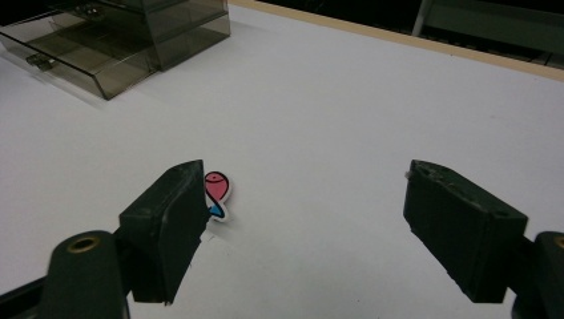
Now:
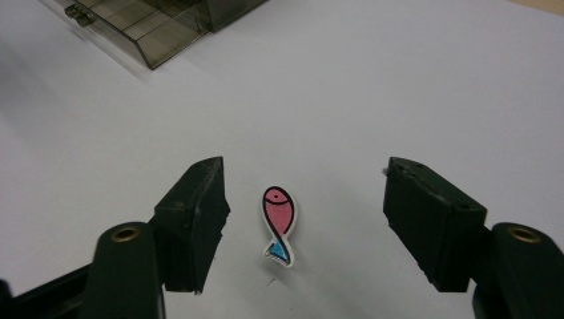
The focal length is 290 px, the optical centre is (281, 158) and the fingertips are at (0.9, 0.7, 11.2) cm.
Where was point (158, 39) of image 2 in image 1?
[113, 77]
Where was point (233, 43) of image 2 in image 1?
[179, 78]
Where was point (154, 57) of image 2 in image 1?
[110, 91]
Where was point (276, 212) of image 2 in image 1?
[213, 188]
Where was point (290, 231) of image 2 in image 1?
[226, 198]
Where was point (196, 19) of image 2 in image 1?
[146, 60]
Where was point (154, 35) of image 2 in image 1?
[110, 74]
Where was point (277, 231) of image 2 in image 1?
[214, 198]
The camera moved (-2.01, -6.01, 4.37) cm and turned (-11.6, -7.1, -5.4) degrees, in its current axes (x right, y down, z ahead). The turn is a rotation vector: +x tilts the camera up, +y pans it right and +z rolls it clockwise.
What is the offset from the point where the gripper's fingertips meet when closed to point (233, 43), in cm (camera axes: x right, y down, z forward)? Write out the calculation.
In image 1: (179, 78)
Lens distortion: small
With the camera's turn undone = (179, 78) rotated by (11.6, 7.1, 5.4) degrees = (222, 6)
Disparity in y = 6 - 43 = -37 px
Pixels from centre = 6 - 158 = -152 px
Depth = (focal length * move down - pixels from centre * move ahead) / disparity = (290 * (-6.01) - (-152) * 4.37) / (-37) = (-1742.9 - (-664.24)) / (-37) = -1078.66 / (-37) = 29.2 cm
Right of the camera = (x - centre x) * depth / focal length = (233 - 281) * 29.2 / 290 = -4.8 cm
Down from the camera = (y - centre y) * depth / focal length = (43 - 158) * 29.2 / 290 = -11.6 cm
From the fingertips = (right, down, depth) - fingertips = (-4.8, -11.6, 29.2) - (0.9, 0.7, 11.2) = (-5.7, -12.3, 18.0) cm
Is that point where the fingertips would close? no
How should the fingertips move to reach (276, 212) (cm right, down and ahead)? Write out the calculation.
In image 1: (213, 188)
Lens distortion: small
With the camera's turn undone = (213, 188) rotated by (11.6, 7.1, 5.4) degrees = (250, 124)
Disparity in y = 124 - 212 = -88 px
Pixels from centre = 124 - 158 = -34 px
Depth = (focal length * move down - pixels from centre * move ahead) / disparity = (290 * (-6.01) - (-34) * 4.37) / (-88) = (-1742.9 - (-148.58)) / (-88) = -1594.32 / (-88) = 18.1 cm
Right of the camera = (x - centre x) * depth / focal length = (276 - 281) * 18.1 / 290 = -0.3 cm
Down from the camera = (y - centre y) * depth / focal length = (212 - 158) * 18.1 / 290 = 3.4 cm
From the fingertips = (right, down, depth) - fingertips = (-0.3, 3.4, 18.1) - (0.9, 0.7, 11.2) = (-1.2, 2.7, 6.9) cm
Is that point where the fingertips would close? no
